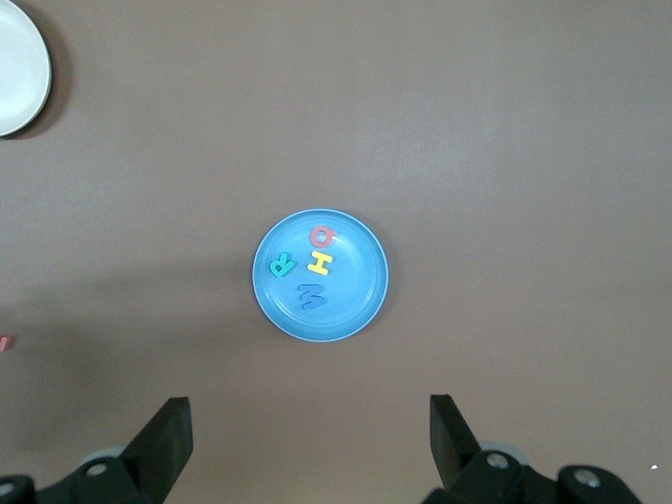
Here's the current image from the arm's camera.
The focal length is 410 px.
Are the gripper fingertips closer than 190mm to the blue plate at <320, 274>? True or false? False
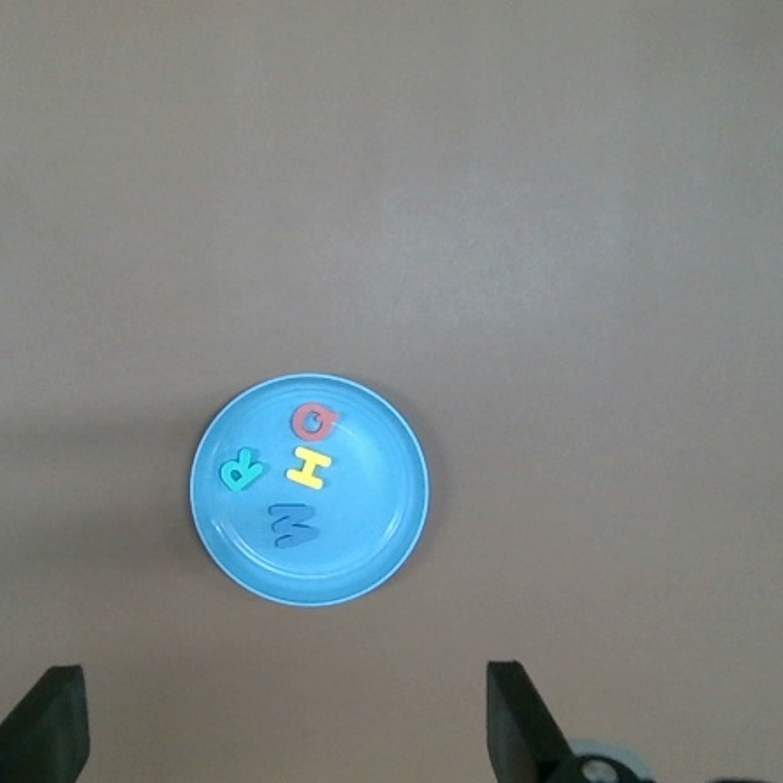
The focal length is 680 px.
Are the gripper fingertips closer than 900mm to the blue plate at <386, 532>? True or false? True
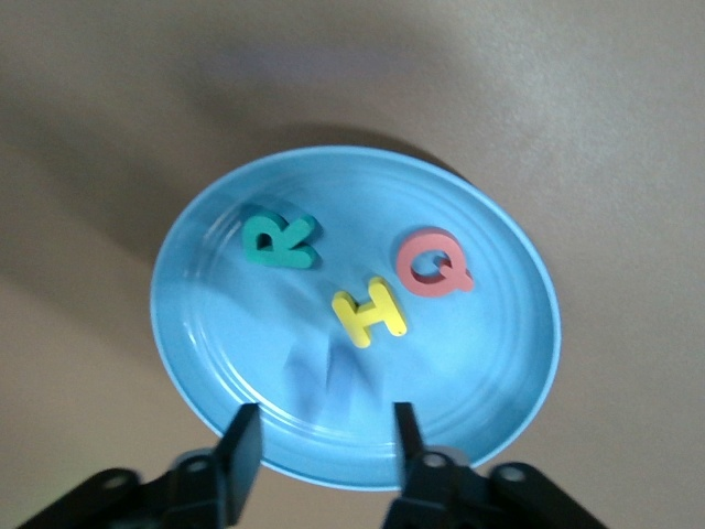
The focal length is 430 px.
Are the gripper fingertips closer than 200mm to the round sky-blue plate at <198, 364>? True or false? True
